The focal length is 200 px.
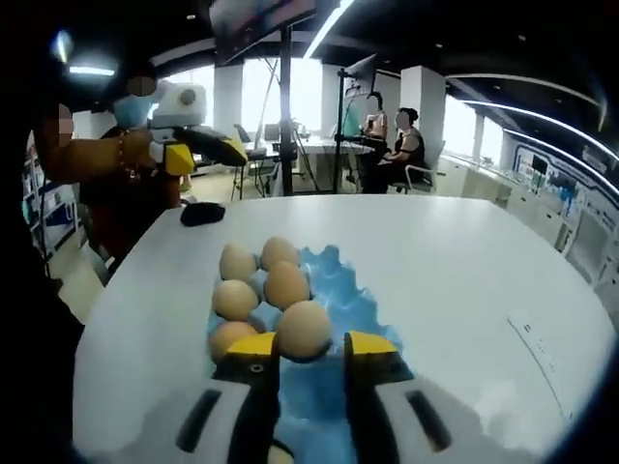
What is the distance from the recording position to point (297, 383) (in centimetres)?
10.2

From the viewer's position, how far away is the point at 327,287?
17.6 cm

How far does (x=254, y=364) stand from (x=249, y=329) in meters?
0.059

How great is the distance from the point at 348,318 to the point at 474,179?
3003 millimetres

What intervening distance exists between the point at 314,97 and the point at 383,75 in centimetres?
159.2

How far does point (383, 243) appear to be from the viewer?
29.4 centimetres

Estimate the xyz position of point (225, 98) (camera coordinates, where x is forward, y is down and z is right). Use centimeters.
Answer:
(310.2, -281.4, -175.0)

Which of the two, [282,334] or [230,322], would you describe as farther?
[230,322]

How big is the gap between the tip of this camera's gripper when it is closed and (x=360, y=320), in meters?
0.038

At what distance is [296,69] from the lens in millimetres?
2958

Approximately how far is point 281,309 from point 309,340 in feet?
0.183

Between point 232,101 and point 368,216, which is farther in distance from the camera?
point 232,101

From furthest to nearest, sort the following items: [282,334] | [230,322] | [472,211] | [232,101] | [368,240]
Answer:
1. [232,101]
2. [472,211]
3. [368,240]
4. [230,322]
5. [282,334]

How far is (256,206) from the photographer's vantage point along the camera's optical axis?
15.14 inches

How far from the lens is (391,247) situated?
28.4cm

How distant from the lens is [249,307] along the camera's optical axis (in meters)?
0.137

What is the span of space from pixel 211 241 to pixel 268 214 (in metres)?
0.117

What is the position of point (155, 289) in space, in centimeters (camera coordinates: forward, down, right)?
(18.5, 6.2, -19.0)

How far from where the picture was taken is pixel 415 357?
5.54 inches

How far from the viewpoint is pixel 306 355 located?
95mm

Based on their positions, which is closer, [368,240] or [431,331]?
[431,331]

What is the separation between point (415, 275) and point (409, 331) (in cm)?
8.7

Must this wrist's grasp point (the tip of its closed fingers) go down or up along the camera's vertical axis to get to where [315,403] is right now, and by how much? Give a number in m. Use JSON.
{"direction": "down", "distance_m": 0.046}

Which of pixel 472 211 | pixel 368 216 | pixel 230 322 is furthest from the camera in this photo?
pixel 472 211

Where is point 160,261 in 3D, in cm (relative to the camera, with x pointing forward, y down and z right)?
(22.8, 3.4, -21.7)

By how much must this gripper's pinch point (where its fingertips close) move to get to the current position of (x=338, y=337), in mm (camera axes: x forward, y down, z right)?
(4, 16, 7)

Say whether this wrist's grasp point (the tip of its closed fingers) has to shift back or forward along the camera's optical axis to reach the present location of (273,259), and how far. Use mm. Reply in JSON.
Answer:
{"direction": "forward", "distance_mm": 58}
